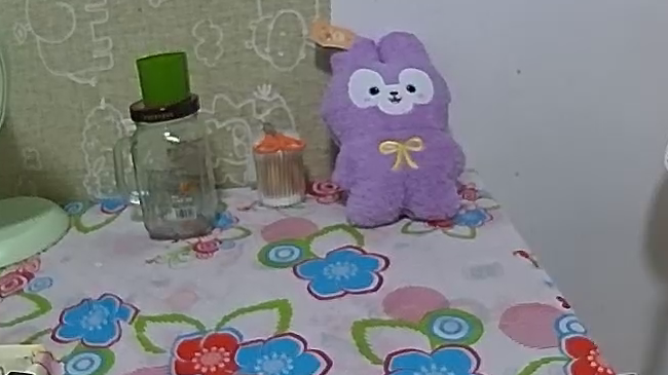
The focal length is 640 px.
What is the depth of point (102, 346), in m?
0.465
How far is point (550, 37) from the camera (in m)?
0.726
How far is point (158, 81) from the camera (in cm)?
59.3
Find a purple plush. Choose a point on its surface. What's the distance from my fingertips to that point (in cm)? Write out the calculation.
Where the fingertips would meet: at (327, 373), depth: about 12.9 cm
Purple plush: at (399, 164), depth: about 62.1 cm
Forward = object depth - fingertip depth = 62.1 - 12.9 = 49.2 cm
Right of the fingertips: about 7.5 cm
Down from the fingertips: about -7.0 cm
Distance = sqrt(forward^2 + right^2 + down^2) = sqrt(49.2^2 + 7.5^2 + (-7.0)^2) = 50.3 cm
